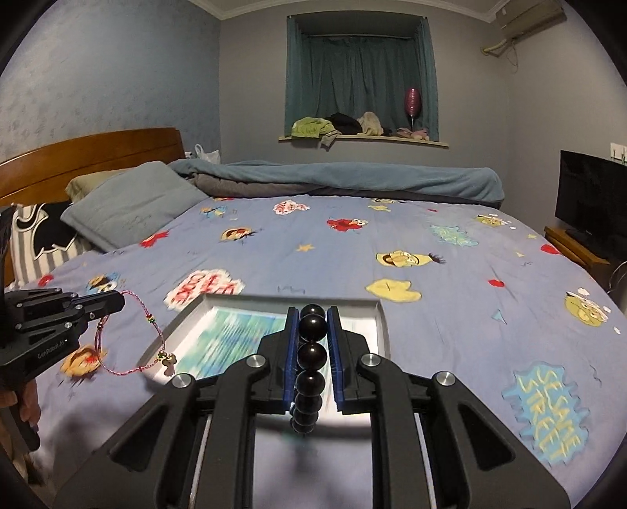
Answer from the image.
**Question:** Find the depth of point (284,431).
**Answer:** 0.193 m

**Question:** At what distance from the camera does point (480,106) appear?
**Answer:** 1.534 m

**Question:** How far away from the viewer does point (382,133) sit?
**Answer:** 2.106 m

